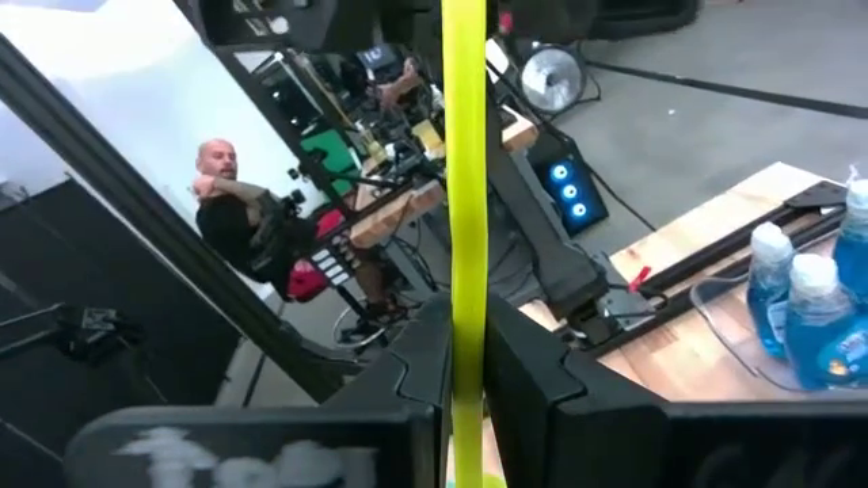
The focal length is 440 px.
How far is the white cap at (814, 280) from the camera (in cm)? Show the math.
Physical span ≈ 3.5 cm
Opposite edges: (814, 254), (814, 296)
Apparent span = 296 − 254 = 42 px
Depth = focal length × physical span / apparent span = 440 × 3.5 / 42 = 36.7 cm
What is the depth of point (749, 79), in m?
2.560
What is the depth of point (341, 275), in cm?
183.5
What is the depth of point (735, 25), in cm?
319.7
